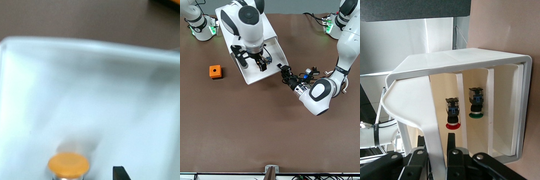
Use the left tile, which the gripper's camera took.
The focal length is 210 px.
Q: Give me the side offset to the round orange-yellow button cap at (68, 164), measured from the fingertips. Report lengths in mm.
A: Probably 16 millimeters to the right.
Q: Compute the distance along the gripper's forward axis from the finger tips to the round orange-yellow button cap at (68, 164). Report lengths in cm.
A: 4.4 centimeters.
